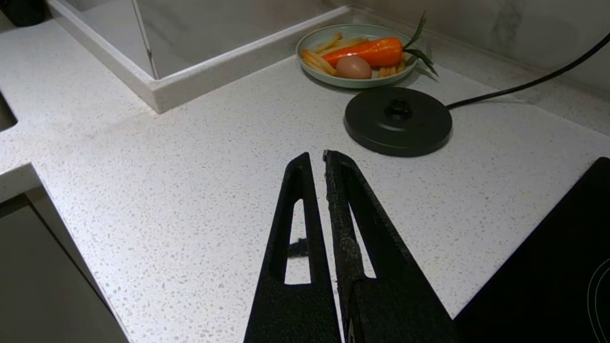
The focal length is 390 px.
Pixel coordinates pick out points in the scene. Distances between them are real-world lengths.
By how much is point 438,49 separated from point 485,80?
0.317ft

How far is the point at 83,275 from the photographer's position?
662 millimetres

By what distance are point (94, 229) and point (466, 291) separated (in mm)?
377

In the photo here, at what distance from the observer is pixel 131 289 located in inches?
14.13

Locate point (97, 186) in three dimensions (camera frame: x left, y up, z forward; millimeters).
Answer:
(248, -18, 459)

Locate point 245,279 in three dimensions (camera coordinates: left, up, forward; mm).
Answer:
(57, -101, 366)

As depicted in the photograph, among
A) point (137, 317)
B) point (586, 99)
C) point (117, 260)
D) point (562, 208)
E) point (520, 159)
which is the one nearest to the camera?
point (137, 317)

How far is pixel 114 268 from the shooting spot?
1.229 ft

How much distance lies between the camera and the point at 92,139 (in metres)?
0.524

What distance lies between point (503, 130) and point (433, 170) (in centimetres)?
13.1

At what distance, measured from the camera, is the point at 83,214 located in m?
0.427

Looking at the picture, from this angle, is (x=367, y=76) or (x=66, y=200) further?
(x=367, y=76)

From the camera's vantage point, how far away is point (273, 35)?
2.164 feet

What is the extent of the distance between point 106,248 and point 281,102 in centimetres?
31.3

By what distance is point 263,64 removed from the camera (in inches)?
25.91

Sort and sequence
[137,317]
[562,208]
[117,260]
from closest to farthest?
[137,317]
[117,260]
[562,208]

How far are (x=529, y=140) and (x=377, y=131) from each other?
19.3cm

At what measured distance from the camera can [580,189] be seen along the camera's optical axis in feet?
1.460

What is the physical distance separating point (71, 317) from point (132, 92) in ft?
1.402

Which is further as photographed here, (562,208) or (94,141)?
(94,141)

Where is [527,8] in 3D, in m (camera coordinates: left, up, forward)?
(-0.299, 0.219, 0.537)

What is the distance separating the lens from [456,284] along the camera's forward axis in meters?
0.360

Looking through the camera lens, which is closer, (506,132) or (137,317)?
(137,317)
